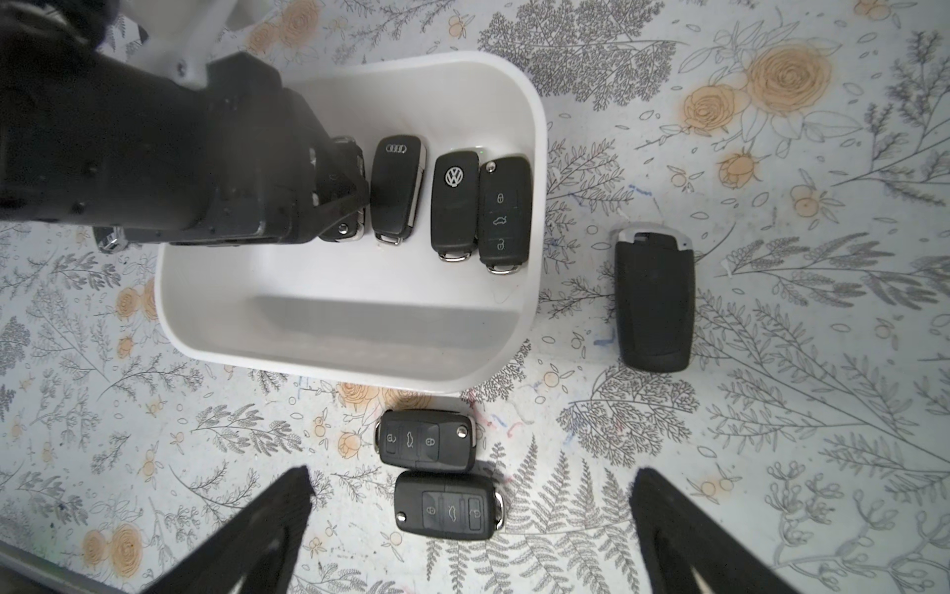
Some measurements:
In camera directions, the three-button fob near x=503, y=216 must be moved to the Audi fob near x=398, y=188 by 7.0cm left, 2.3cm up and 2.2cm forward.
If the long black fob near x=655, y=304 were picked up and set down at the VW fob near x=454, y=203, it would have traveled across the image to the left.
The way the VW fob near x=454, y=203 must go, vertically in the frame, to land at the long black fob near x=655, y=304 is down.
